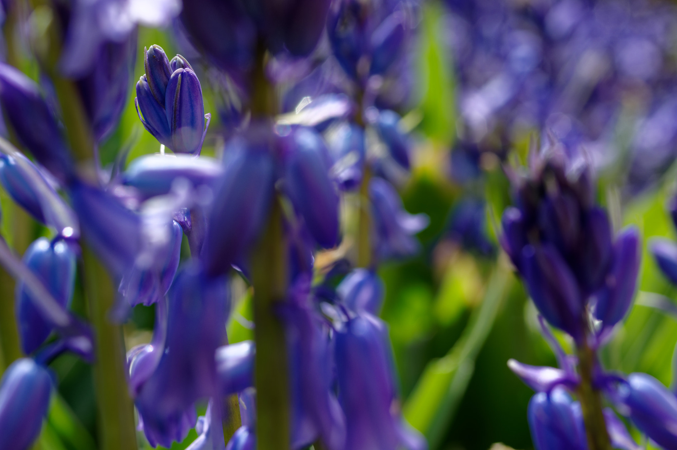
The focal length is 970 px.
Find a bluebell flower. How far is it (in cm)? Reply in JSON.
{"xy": [54, 279], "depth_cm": 12.4}
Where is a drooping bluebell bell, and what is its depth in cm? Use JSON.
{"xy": [186, 352], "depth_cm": 9.7}
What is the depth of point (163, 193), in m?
0.098
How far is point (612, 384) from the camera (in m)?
0.142
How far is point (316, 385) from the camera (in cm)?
10.3
